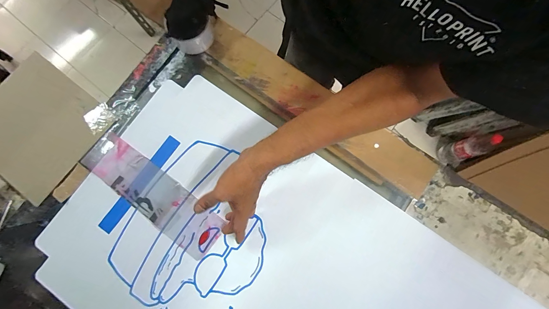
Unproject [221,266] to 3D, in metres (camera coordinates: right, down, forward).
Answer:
(-0.091, 0.192, 0.459)

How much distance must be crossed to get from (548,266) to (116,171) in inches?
30.16

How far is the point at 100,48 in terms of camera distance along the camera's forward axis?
142.5cm

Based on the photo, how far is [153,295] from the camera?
451 millimetres

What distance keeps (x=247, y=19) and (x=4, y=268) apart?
1.355m

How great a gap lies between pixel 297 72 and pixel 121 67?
1.435m

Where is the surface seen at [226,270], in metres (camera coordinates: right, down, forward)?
(-0.082, 0.199, 0.457)

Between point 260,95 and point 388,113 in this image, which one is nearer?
point 388,113

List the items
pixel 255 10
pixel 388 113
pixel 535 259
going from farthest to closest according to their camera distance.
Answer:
pixel 255 10, pixel 535 259, pixel 388 113

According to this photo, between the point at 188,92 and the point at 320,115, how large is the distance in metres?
0.287

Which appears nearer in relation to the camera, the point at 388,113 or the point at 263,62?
the point at 388,113

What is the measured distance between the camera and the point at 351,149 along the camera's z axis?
1.591 feet

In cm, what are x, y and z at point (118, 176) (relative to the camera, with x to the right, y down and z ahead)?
(-28.5, 4.1, 48.7)

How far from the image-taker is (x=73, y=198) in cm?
48.4

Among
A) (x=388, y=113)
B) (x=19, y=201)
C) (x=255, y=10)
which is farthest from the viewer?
(x=255, y=10)

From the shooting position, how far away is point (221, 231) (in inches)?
18.43

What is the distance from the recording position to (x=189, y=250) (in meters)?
0.465

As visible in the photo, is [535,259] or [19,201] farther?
[19,201]

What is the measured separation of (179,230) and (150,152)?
0.155 m

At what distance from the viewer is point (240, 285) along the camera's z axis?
0.451 metres

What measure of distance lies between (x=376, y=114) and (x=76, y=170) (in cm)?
51.6

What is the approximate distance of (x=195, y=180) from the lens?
0.486 metres

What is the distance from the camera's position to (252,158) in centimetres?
35.7
